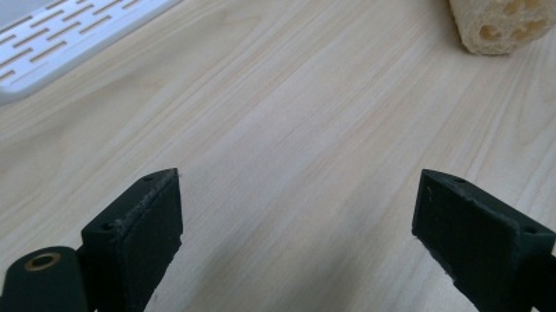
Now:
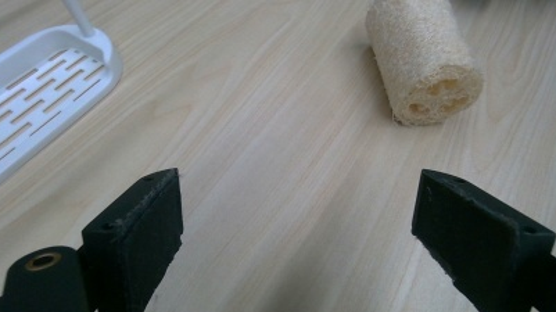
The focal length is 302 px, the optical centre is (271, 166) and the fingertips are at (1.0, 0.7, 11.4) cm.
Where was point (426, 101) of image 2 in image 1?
[500, 23]
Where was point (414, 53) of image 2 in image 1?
out of view
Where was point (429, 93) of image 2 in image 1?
[506, 11]
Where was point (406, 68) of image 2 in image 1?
out of view
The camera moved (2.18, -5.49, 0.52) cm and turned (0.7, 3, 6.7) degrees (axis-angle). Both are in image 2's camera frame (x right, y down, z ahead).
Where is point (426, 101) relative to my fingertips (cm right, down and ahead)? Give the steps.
Match in image 1: (500, 23)
Lens distortion: small
Without the rotation = (500, 23) rotated by (-0.7, -3, -6.7) degrees = (458, 9)
Parallax in y = 9 - 101 = -92 px
Pixels from centre = 9 - 166 = -157 px
Depth = (focal length * move down - pixels from centre * move ahead) / parallax = (302 * (-5.49) - (-157) * 0.52) / (-92) = (-1657.98 - (-81.64)) / (-92) = -1576.34 / (-92) = 17.1 cm
Right of the camera = (x - centre x) * depth / focal length = (426 - 271) * 17.1 / 302 = 8.8 cm
Down from the camera = (y - centre y) * depth / focal length = (101 - 166) * 17.1 / 302 = -3.7 cm
Offset = (right, down, depth) - fingertips = (8.8, -3.7, 17.1) - (1.0, 0.7, 11.4) = (7.8, -4.4, 5.7) cm
Would the fingertips close on that exact spot? no
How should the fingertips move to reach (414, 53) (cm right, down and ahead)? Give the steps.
Match in image 1: out of view, so can't triangulate
Depth by eye: about 16.0 cm
Right of the camera = (x - centre x) * depth / focal length = (414 - 271) * 16.0 / 302 = 7.6 cm
Down from the camera = (y - centre y) * depth / focal length = (53 - 166) * 16.0 / 302 = -6.0 cm
Offset = (right, down, depth) - fingertips = (7.6, -6.0, 16.0) - (1.0, 0.7, 11.4) = (6.6, -6.7, 4.6) cm
Would the fingertips close on that exact spot? no
